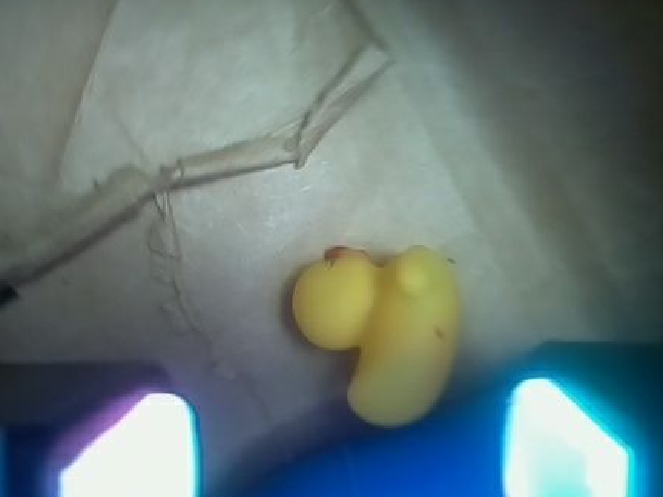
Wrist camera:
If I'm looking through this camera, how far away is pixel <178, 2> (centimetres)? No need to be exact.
It's roughly 10 cm from the lens.

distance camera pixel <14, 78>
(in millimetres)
Close to 89 mm.

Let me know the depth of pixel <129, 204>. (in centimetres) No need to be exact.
9 cm from the camera.

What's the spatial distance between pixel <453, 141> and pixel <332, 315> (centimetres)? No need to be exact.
5 cm or so.

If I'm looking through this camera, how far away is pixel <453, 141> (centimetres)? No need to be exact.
Its depth is about 11 cm.

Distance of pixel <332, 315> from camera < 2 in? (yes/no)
No.

